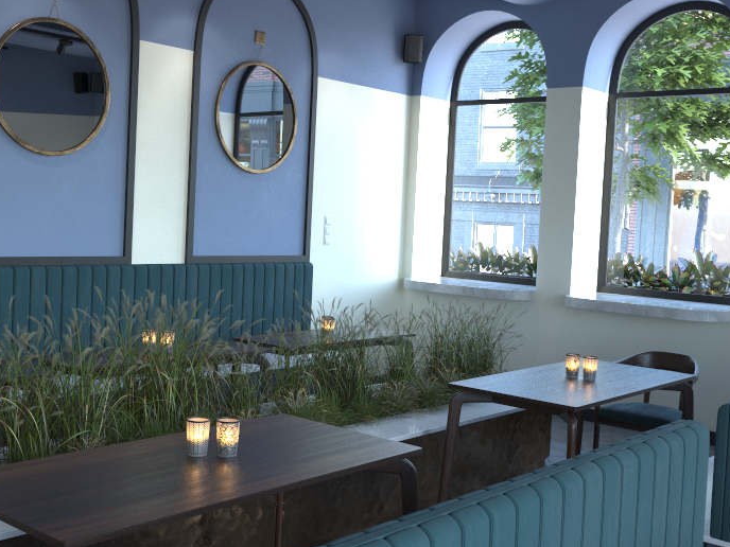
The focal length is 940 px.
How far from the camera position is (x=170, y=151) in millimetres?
6604

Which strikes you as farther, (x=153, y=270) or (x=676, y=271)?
(x=676, y=271)

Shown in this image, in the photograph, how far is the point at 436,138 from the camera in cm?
886

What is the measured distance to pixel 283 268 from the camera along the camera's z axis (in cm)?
746

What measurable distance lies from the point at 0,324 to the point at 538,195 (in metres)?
4.78

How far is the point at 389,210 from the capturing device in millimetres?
8572

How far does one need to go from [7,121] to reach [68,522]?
3852 mm

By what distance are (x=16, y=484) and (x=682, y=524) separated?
6.56 feet

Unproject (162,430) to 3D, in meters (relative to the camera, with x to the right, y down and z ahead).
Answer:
(-0.85, 0.66, 3.97)

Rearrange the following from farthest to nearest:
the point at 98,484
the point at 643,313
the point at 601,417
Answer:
the point at 643,313 → the point at 601,417 → the point at 98,484

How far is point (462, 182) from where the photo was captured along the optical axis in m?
8.94

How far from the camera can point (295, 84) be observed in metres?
7.51

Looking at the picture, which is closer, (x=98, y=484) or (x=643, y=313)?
(x=98, y=484)

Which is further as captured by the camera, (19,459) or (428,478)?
(428,478)

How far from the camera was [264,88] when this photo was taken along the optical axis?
724cm

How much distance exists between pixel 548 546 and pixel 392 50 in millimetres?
6696

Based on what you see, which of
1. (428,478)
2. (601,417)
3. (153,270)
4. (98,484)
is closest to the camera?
(98,484)

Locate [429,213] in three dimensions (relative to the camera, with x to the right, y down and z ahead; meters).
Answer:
(0.60, -0.57, 8.86)

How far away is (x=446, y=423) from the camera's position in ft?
16.6

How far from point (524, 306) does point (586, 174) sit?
3.98 feet

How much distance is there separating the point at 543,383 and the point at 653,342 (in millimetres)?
2750

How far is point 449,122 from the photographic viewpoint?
900 centimetres

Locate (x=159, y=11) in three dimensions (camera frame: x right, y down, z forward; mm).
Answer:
(-1418, -1815, 6432)
